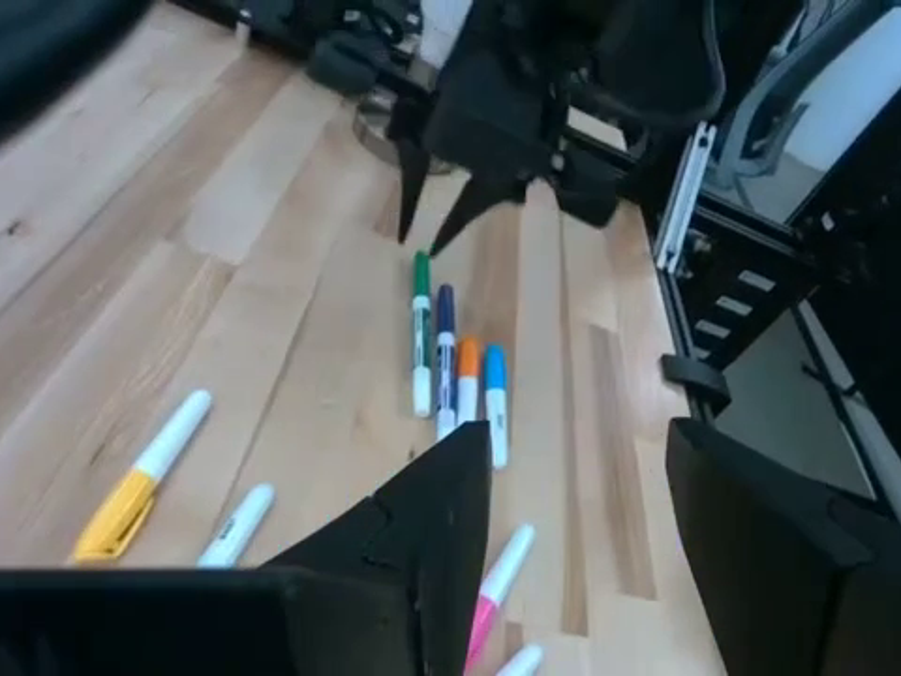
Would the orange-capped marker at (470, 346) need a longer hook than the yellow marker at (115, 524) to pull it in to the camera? Yes.
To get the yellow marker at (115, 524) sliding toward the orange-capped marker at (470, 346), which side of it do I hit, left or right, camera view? Left.
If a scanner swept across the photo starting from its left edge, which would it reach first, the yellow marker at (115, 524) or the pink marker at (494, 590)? The yellow marker.
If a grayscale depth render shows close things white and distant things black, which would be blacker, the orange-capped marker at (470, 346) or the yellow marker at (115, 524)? The orange-capped marker.
